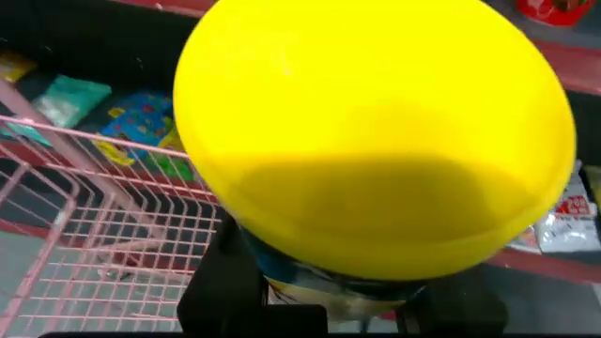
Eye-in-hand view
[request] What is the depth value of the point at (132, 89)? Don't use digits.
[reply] Seven hundred seventy-seven millimetres.
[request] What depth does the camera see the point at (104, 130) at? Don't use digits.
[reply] Six hundred forty-six millimetres.
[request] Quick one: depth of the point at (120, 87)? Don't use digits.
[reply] Seven hundred seventy-nine millimetres.
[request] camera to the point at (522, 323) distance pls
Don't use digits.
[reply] Nine hundred forty millimetres.
